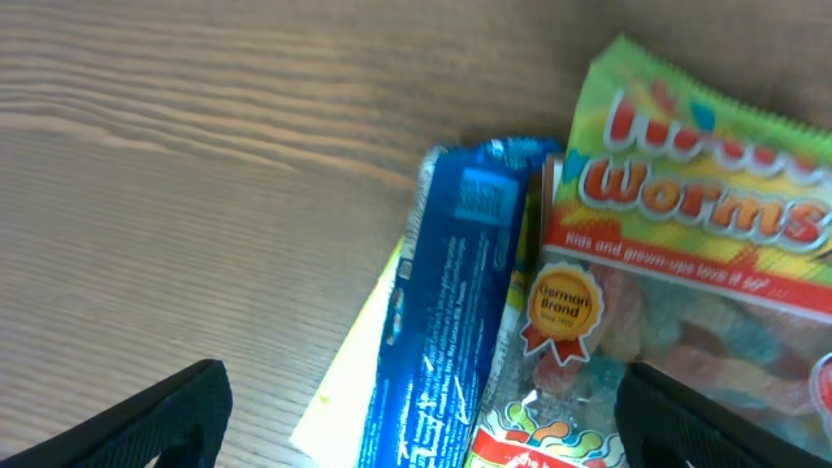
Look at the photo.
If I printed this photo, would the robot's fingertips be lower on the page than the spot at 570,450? no
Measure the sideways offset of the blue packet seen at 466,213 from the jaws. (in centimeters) 1.7 right
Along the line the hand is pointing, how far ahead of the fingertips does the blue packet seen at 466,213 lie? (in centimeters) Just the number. 6.4
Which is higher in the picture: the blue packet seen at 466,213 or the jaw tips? the blue packet seen at 466,213
